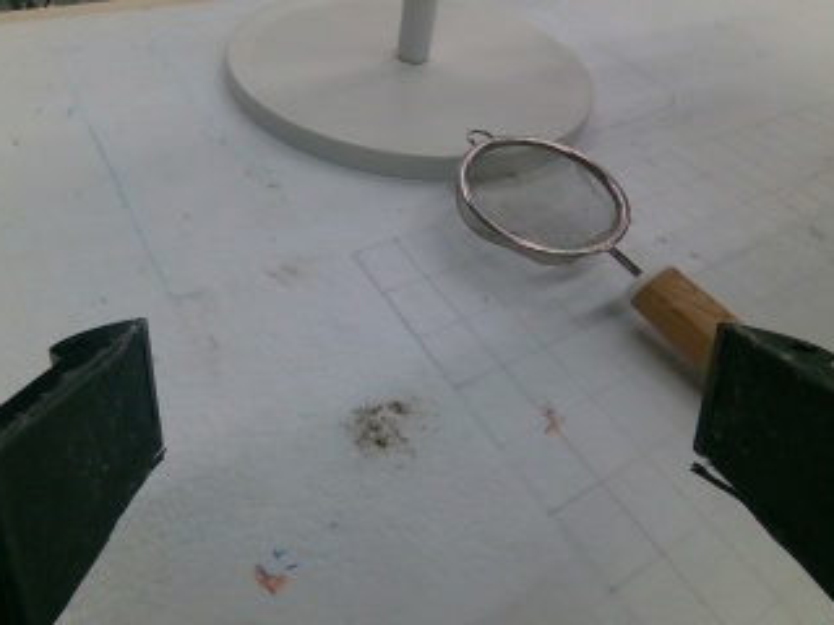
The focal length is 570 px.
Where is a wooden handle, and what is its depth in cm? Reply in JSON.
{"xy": [681, 311], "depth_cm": 19.0}
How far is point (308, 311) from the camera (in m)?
0.205
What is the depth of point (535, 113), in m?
0.296
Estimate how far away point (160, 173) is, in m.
0.251
